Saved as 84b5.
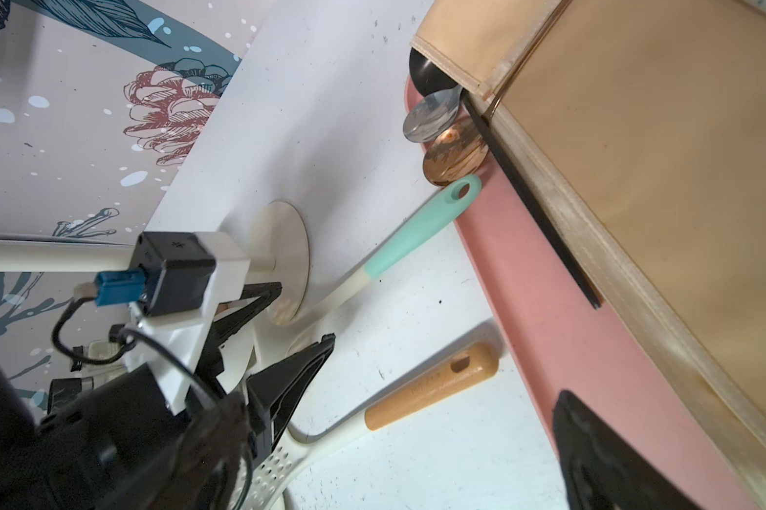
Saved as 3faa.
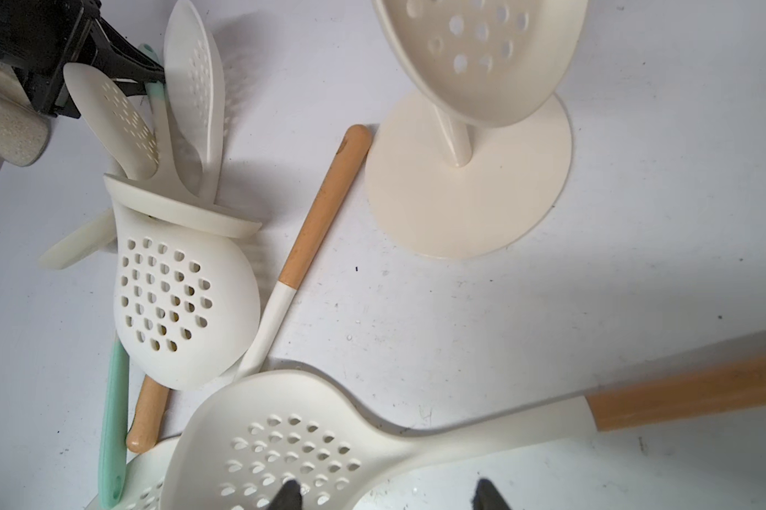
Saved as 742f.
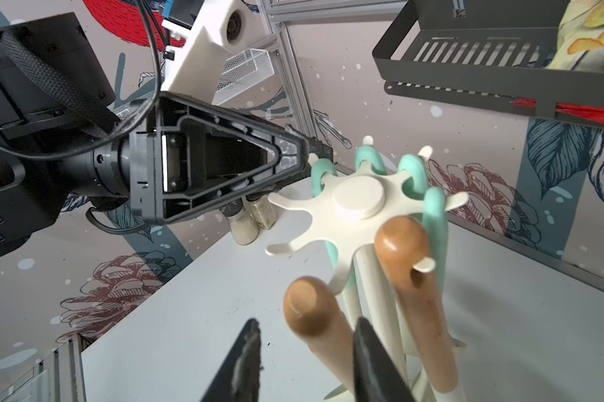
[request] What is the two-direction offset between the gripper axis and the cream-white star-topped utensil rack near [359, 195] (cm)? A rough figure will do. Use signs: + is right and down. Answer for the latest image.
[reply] (3, -1)
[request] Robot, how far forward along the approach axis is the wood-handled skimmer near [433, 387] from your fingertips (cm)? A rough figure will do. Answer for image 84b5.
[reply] 9
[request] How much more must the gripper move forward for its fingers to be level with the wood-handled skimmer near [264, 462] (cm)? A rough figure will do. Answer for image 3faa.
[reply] 9
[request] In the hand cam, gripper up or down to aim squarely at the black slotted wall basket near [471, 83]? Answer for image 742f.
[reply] up
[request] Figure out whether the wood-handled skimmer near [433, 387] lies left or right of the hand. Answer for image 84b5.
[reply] right
